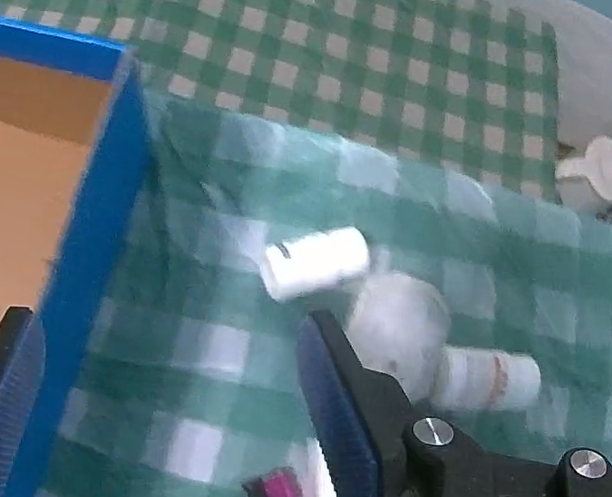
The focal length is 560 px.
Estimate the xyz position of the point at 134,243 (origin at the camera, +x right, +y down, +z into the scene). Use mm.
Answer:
(-88, -2, 279)

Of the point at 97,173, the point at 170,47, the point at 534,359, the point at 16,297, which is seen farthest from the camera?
the point at 170,47

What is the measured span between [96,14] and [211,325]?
573mm

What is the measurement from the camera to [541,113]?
2.444ft

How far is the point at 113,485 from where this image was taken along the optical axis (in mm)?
250

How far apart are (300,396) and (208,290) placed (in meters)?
0.07

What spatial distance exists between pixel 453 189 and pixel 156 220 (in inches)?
6.75

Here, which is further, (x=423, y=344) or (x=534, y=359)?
(x=534, y=359)

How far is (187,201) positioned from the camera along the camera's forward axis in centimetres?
29.0

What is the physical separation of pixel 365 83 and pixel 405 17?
0.13 m

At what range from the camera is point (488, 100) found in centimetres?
74.3

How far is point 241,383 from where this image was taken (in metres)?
0.28

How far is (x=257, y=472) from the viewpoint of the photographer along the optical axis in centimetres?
26.6

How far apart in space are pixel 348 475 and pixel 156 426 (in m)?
0.20

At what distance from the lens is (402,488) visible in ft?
0.26

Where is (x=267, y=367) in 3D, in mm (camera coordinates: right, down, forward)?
(-18, 60, 280)

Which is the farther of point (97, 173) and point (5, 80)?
point (5, 80)

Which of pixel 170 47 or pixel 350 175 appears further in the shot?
pixel 170 47

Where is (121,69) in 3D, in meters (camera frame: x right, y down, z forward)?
(-0.063, -0.062, 0.180)

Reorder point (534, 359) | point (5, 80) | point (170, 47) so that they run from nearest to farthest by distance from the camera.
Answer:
point (5, 80)
point (534, 359)
point (170, 47)

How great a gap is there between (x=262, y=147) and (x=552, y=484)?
25.2 centimetres

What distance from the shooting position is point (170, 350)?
10.69 inches

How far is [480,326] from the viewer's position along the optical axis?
1.008 ft
